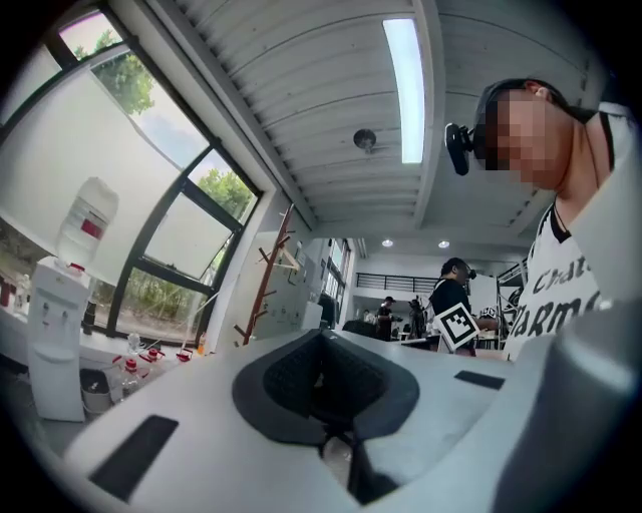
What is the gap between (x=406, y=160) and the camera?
3.820 ft

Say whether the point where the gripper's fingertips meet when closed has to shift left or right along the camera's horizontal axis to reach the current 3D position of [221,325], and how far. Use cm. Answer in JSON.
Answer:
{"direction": "left", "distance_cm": 99.7}

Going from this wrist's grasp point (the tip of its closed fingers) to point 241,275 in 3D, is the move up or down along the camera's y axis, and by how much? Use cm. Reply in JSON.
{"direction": "down", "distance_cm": 14.0}

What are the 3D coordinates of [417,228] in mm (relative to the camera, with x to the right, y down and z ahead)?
(1617, -458, 2212)

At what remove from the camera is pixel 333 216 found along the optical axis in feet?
9.331

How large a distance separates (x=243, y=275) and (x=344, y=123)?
192.3cm

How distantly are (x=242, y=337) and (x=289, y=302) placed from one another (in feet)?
2.110

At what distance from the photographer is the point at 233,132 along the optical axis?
48.85 inches

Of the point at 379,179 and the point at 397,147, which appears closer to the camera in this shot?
the point at 397,147

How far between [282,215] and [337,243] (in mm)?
2620

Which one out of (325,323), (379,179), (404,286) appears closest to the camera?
(379,179)

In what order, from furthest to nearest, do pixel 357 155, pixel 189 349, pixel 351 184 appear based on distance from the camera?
pixel 351 184
pixel 357 155
pixel 189 349

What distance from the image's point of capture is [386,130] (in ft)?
4.026

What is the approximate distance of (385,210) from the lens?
2.376m

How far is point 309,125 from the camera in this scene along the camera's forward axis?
1376 millimetres

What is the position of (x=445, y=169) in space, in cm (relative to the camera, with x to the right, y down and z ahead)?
(153.3, -105.6, 136.8)

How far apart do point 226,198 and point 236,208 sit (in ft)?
0.630

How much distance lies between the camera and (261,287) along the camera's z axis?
2.396 feet

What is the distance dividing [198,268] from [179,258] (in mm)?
260

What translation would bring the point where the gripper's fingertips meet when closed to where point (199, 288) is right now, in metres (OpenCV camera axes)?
(-1.304, 0.286, 1.265)

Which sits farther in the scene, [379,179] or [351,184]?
[351,184]

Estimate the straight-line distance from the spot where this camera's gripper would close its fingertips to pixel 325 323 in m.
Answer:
3.136

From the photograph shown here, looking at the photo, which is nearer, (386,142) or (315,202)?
(386,142)

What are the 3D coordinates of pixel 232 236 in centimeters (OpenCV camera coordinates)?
(-108.5, -24.9, 173.8)

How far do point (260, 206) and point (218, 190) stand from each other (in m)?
0.586

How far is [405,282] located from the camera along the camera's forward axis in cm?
439.6

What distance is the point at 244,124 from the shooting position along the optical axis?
1.241 meters
